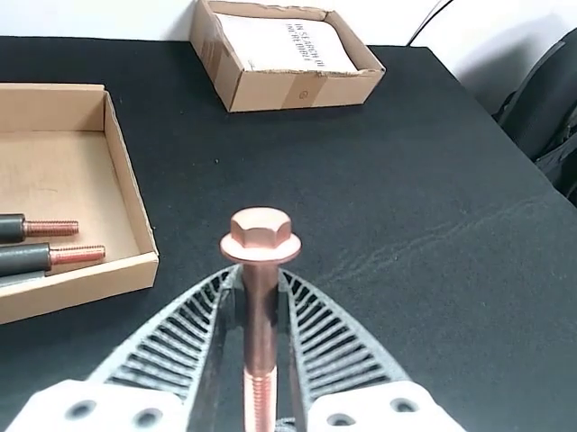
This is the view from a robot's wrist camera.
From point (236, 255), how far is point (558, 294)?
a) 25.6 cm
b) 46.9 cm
b
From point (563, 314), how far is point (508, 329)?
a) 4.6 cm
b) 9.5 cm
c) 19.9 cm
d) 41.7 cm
b
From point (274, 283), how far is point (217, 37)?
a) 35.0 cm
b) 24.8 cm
a
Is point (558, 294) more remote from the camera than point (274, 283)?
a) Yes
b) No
a
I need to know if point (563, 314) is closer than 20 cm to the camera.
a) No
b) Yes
a
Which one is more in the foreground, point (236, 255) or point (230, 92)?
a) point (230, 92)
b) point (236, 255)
b
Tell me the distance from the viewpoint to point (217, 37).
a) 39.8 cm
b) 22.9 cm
a
